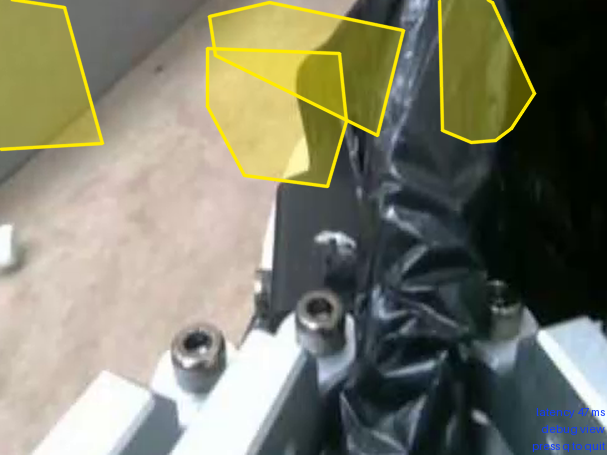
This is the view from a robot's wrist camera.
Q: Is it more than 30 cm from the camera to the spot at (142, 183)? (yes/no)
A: yes
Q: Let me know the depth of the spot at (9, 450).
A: 48.4 cm
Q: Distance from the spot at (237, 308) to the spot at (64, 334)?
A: 15.9 cm
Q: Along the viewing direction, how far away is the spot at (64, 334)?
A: 54.5 cm
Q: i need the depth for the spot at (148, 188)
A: 64.7 cm
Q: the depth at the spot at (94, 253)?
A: 59.9 cm
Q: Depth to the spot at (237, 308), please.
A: 53.8 cm
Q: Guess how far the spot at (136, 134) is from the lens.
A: 70.4 cm
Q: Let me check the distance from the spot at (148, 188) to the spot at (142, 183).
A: 1.0 cm
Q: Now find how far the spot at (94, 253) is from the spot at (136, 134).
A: 14.7 cm
